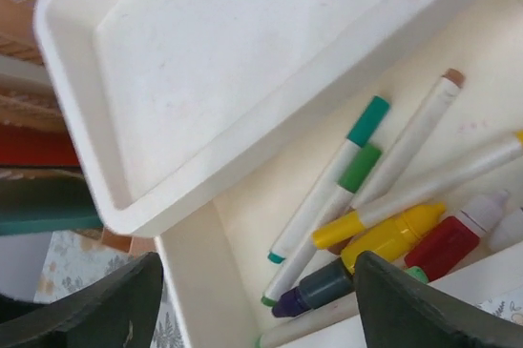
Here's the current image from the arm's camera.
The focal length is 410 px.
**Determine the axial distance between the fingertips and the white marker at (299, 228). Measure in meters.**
0.077 meters forward.

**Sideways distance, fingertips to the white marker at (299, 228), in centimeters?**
Around 2.6 centimeters right.

